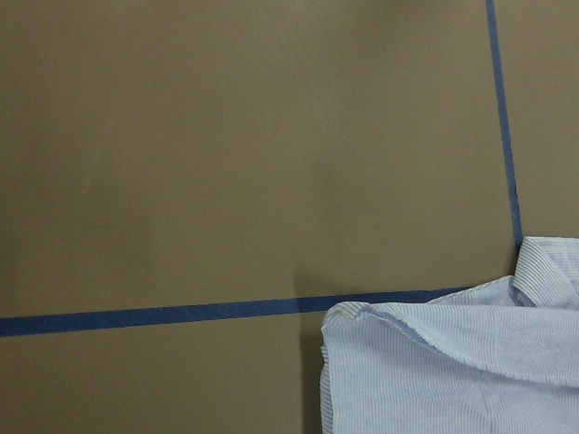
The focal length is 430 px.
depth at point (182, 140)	27.7 cm
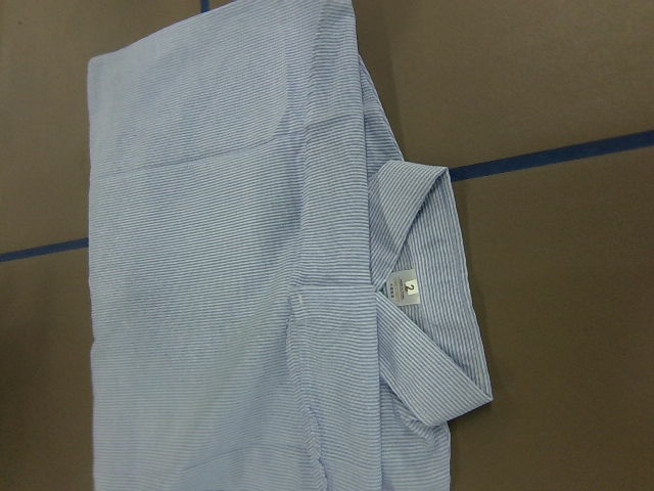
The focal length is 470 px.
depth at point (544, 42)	32.6 cm
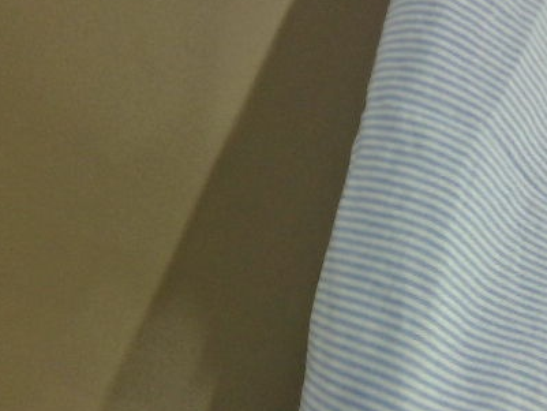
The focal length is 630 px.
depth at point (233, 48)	18.5 cm
